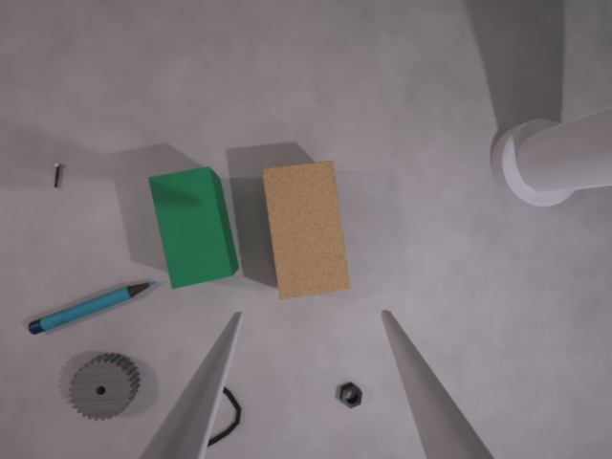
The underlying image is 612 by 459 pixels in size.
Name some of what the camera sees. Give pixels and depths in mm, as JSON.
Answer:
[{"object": "bolt", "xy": [56, 174], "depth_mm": 304}, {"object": "gear", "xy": [104, 386], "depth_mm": 293}, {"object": "box", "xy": [305, 229], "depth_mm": 280}, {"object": "nut", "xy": [354, 400], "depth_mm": 330}, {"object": "marker", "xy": [86, 308], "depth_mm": 298}, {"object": "block", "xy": [193, 227], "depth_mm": 264}]

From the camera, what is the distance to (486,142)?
35.1cm

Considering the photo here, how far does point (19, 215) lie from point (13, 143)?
6.6 centimetres

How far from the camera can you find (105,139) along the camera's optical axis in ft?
1.02

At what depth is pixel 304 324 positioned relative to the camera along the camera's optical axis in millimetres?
330

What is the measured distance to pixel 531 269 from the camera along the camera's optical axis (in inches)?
14.01

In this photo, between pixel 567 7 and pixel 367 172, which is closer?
pixel 367 172

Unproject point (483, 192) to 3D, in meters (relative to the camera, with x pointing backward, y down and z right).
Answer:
(-0.351, -0.039, 0.187)

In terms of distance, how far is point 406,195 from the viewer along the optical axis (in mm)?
342

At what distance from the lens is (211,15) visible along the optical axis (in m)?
0.32

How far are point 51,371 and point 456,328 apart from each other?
1.295ft

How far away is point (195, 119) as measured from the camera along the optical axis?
321 mm

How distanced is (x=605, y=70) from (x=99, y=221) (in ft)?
1.81

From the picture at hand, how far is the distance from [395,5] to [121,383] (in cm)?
45.0

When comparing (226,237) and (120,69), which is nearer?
(226,237)

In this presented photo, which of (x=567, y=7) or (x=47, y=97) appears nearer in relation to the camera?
(x=47, y=97)

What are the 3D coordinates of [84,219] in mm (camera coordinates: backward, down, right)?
(-310, -9, -206)

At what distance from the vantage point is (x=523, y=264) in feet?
1.16
